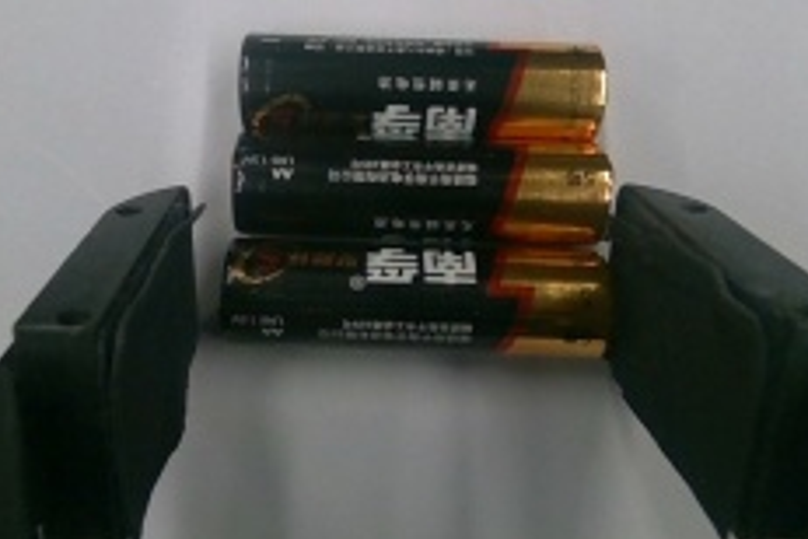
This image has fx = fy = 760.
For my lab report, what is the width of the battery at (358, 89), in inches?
Approx. 0.5 in
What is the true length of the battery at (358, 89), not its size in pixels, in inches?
Approx. 1.9 in
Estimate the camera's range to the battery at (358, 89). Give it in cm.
Approx. 10.1 cm
